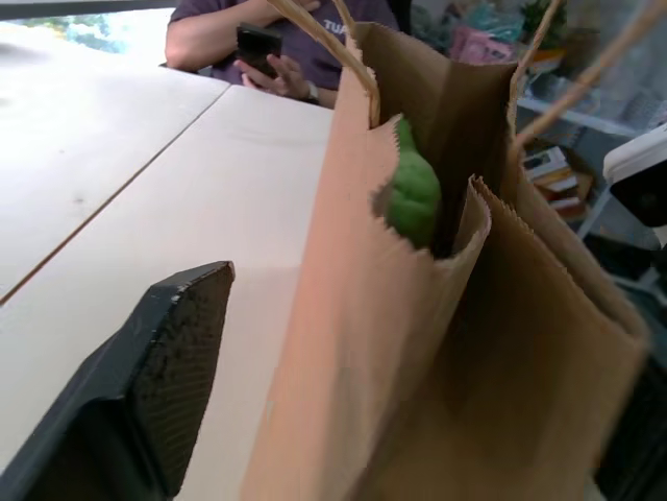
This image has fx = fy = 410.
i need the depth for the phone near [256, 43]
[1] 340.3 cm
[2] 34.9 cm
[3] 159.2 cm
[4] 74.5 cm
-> [4]
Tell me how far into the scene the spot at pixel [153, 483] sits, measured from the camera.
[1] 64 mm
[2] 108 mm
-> [1]
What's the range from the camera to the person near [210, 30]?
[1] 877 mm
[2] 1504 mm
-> [1]
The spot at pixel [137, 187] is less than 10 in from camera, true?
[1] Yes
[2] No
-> [2]
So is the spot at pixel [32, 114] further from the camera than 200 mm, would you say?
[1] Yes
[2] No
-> [1]
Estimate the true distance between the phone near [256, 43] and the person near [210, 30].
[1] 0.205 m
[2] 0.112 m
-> [1]
